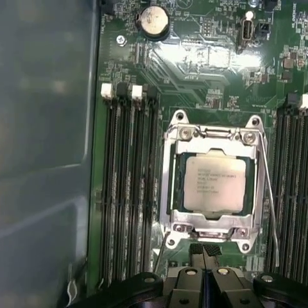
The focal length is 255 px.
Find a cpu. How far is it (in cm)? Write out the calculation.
Pixel: (215, 184)
Edges: (184, 182), (244, 186)
Span in pixels = √((244 - 184)² + (186 - 182)²) = 60 px
True span ≈ 4.4 cm
Distance = focal length · true span / span in pixels = 255 · 4.4 / 60 = 18.7 cm
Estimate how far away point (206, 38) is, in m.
0.188
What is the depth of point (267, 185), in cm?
19.1
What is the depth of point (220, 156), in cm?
18.5
